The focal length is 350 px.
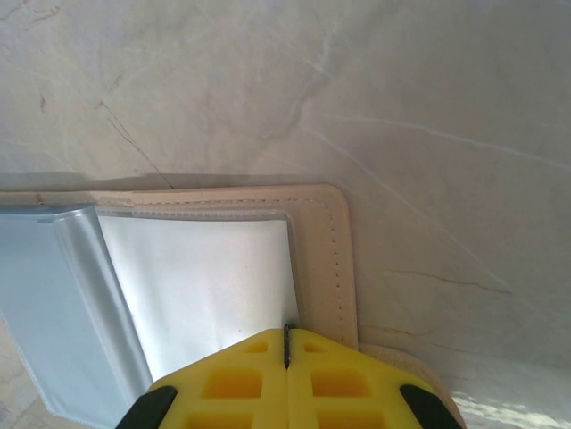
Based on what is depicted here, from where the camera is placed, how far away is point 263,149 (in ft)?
0.26

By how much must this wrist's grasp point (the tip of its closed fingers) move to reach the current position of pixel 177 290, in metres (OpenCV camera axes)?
(-0.032, -0.013, 0.012)

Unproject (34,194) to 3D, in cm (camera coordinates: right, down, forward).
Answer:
(-8.5, -0.7, 11.9)

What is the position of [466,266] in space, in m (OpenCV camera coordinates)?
(0.038, 0.010, 0.071)

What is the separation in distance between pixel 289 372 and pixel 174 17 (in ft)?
0.25

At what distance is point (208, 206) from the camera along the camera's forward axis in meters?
0.09

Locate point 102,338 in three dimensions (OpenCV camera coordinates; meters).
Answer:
(-0.061, 0.042, 0.119)

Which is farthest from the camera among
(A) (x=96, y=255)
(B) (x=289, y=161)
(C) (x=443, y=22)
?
(A) (x=96, y=255)

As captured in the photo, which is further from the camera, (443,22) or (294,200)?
(294,200)

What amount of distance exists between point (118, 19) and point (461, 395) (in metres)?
0.12

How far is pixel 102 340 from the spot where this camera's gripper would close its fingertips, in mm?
69

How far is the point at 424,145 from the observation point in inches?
2.58

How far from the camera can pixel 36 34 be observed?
0.09 metres

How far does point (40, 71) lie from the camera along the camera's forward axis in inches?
3.81

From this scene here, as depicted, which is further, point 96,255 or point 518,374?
point 96,255

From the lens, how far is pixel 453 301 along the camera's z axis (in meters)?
0.07

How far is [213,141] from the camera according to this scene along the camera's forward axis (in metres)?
0.08

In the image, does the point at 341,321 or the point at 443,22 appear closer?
the point at 443,22

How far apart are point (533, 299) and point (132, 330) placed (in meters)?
0.12

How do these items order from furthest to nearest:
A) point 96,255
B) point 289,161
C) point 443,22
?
point 96,255
point 289,161
point 443,22

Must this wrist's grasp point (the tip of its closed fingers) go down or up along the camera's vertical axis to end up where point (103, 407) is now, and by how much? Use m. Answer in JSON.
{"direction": "down", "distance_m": 0.040}

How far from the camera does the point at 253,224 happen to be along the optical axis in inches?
3.37

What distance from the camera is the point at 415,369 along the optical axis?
8.5 cm

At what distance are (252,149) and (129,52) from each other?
38 mm

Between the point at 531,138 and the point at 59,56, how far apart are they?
0.11 m

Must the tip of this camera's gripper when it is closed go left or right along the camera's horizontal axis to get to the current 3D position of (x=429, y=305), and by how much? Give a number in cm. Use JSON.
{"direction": "right", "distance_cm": 3.2}

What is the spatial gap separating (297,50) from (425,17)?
0.02m
